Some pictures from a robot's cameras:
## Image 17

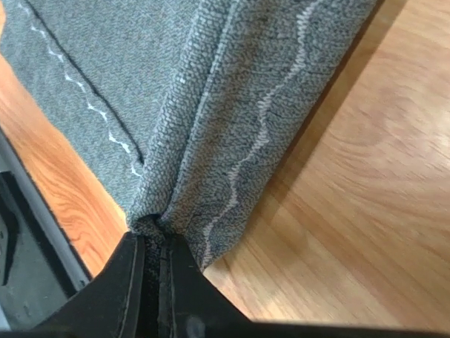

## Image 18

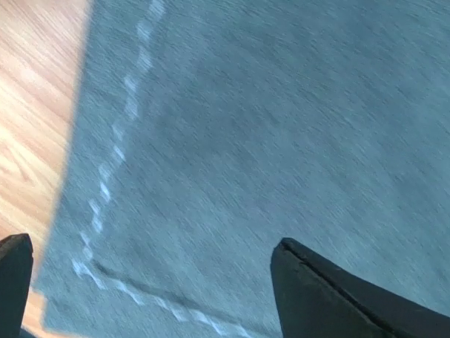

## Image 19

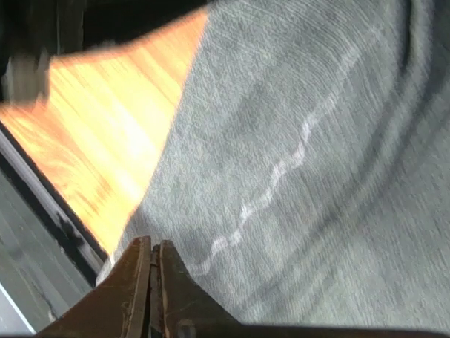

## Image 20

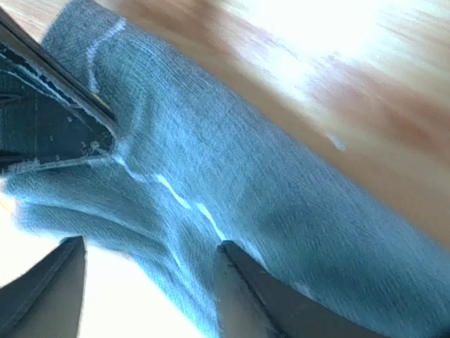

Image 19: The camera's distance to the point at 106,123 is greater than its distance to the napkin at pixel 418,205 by 76 millimeters.
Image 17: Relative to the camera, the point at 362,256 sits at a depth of 134 millimeters.
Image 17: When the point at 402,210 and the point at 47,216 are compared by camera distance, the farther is the point at 47,216.
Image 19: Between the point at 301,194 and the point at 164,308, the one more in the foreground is the point at 164,308.
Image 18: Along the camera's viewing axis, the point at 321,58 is 211 millimeters out.
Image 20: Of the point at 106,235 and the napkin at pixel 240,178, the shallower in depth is the napkin at pixel 240,178.
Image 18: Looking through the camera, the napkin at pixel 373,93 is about 217 millimeters away.
